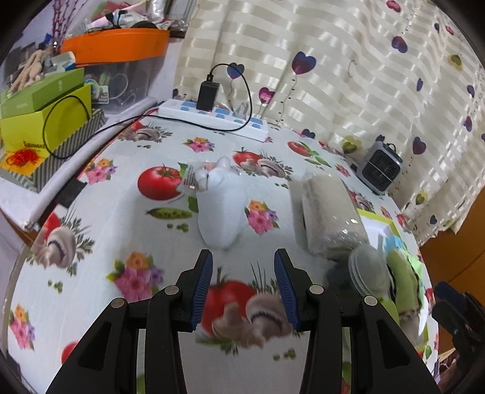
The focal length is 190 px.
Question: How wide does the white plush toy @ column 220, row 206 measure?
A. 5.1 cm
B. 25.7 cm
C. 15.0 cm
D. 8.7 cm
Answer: A

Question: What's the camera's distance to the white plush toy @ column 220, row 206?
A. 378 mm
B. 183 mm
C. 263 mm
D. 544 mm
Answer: B

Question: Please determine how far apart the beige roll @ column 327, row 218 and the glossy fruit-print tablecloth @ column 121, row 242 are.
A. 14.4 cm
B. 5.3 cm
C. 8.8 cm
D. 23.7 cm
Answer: D

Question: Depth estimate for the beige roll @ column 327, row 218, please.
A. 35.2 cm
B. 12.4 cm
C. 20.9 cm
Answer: C

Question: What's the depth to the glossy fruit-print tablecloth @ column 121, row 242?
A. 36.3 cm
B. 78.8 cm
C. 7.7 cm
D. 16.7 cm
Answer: D

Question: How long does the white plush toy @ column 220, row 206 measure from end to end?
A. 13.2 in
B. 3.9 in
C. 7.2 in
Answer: B

